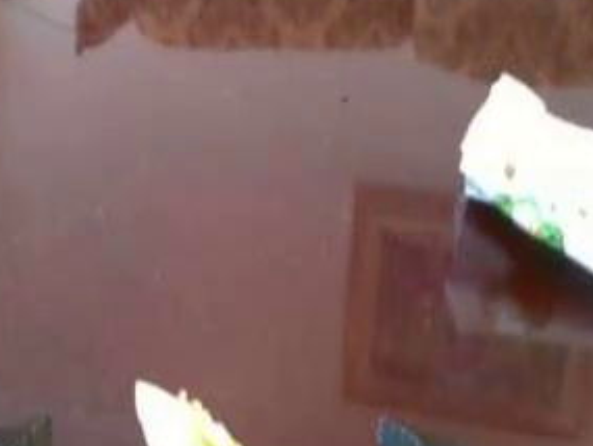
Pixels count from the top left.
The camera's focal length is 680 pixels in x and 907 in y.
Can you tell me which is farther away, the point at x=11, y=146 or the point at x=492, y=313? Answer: The point at x=11, y=146.
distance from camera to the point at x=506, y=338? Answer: 312 millimetres.
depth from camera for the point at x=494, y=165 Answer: 375 millimetres.
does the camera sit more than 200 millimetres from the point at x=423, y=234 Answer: Yes.
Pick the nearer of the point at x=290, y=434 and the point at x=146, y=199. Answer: The point at x=290, y=434.
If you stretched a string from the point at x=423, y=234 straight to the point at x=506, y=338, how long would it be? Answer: 68 millimetres.
